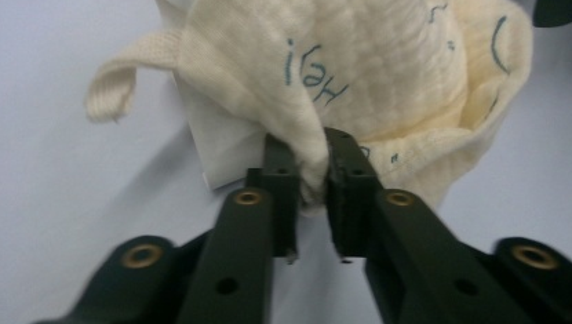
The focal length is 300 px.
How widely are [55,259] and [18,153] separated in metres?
0.041

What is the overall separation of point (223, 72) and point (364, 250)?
63 millimetres

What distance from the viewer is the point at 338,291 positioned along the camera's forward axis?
107 millimetres

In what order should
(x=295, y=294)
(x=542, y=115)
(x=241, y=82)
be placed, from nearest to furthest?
(x=241, y=82), (x=295, y=294), (x=542, y=115)

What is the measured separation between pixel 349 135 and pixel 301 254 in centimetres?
4.7

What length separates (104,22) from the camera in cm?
13.0

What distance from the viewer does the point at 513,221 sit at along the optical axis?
0.131m

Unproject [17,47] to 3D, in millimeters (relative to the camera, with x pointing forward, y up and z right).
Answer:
(119, 46, -108)

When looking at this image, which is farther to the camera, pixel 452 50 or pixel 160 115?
pixel 160 115

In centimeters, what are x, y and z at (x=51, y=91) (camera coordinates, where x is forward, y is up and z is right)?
(11.5, 2.7, -9.1)

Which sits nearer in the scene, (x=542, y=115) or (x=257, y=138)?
(x=257, y=138)

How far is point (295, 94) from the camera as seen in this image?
0.271ft

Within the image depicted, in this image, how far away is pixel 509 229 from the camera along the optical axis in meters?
0.129

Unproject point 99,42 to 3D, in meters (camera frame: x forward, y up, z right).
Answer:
(0.127, 0.051, -0.079)

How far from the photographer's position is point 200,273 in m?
0.054

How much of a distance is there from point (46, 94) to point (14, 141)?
0.021m

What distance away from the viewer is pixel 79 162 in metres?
0.108

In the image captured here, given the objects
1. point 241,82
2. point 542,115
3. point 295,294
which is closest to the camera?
point 241,82

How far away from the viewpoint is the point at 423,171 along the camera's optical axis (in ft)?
0.342

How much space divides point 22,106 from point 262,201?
104mm

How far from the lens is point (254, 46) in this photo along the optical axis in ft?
0.258
